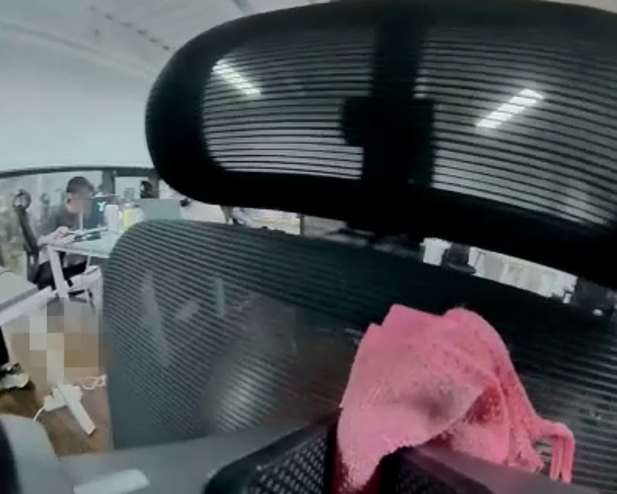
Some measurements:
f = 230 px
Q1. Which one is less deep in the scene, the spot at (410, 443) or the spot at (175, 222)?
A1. the spot at (410, 443)

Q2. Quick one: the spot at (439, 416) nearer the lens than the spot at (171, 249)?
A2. yes

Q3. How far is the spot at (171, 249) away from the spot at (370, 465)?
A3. 0.200 m

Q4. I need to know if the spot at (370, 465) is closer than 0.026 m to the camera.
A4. no

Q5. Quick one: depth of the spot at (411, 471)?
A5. 0.051 m

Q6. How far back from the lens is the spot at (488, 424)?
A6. 0.062 m

